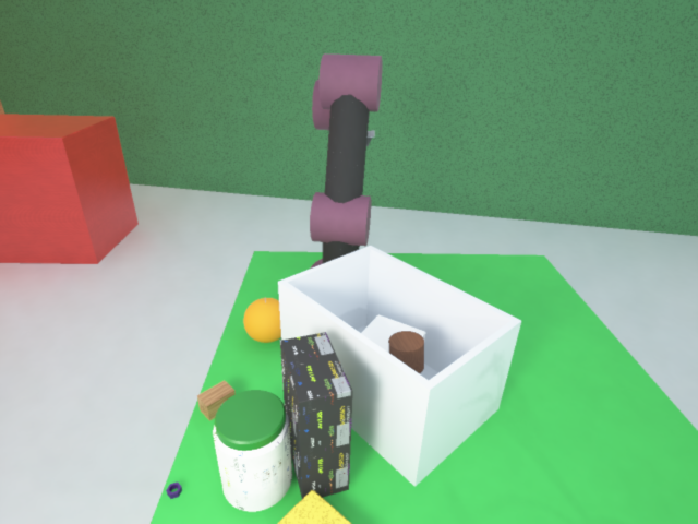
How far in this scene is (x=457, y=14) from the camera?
245.5cm

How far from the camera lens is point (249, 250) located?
96.31 inches

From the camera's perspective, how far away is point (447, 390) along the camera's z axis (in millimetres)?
520

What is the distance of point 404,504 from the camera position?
0.55m

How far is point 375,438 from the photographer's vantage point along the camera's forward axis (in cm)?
60.4

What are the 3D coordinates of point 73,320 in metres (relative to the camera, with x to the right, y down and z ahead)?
(-1.163, 0.246, 1.846)

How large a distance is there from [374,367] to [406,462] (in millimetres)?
133

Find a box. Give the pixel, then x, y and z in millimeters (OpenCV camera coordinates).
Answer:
(317,414), at (-34, 166, 478)

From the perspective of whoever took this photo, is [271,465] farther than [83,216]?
No

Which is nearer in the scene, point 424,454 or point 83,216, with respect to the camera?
point 424,454

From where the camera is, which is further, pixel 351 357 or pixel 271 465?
pixel 351 357

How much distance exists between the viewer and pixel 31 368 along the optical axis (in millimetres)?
1589

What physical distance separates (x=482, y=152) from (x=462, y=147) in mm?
126

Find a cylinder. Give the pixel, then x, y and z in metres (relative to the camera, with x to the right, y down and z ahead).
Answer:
(408, 349), at (0.081, 0.119, 0.592)

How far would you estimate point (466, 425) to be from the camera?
612 mm

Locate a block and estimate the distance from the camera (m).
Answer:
[214,399], 0.650 m

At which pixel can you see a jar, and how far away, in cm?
[253,449], 48.1 cm

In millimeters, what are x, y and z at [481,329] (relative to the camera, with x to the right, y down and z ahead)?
(197, 100, 650)

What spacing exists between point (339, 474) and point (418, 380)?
0.528 ft

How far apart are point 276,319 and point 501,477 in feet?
1.40

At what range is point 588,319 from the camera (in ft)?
2.97
